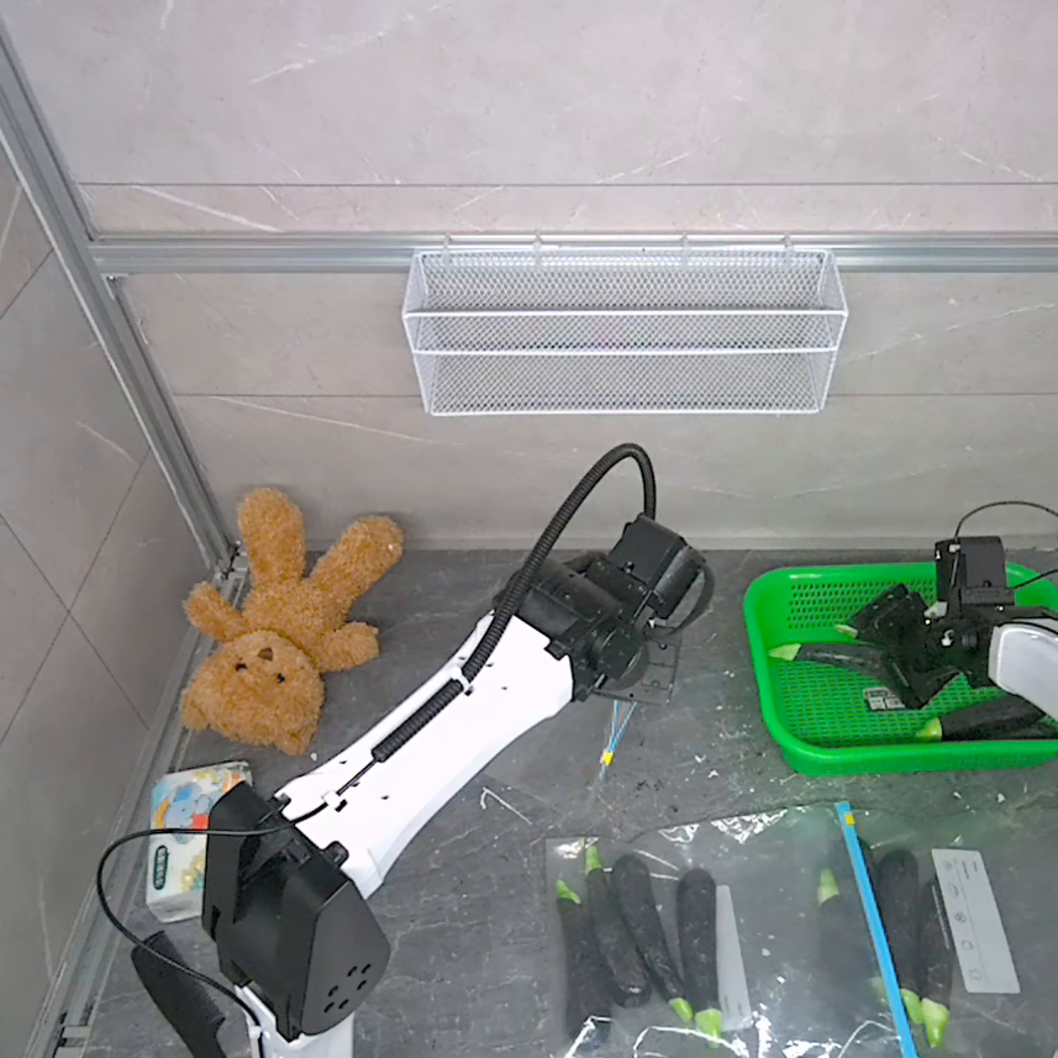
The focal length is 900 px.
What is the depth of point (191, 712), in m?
1.00
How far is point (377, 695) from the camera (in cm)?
108.0
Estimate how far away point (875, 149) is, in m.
0.87
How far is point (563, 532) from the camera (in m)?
0.59
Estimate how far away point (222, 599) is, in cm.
104.1
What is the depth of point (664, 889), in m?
0.92
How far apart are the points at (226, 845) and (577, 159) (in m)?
0.71
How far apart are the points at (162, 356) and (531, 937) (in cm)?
77.7
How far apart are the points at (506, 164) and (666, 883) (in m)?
0.73
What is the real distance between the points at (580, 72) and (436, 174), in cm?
17.2
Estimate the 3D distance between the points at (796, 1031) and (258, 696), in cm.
64.4
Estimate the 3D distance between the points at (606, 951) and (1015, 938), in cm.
40.4
